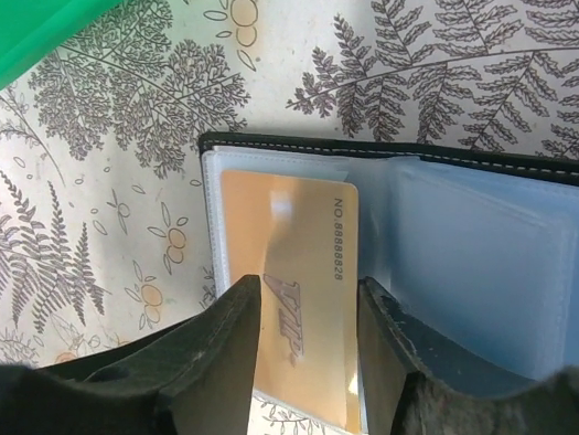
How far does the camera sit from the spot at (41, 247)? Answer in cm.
Approximately 25.9 cm.
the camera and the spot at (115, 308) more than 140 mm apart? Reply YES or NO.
YES
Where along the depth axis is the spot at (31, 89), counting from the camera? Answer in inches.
Around 9.0 in.
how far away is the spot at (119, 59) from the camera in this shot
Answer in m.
About 0.197 m from the camera.
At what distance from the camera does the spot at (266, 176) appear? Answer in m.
Estimated at 0.146 m.
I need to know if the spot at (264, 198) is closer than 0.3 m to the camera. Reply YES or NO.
YES
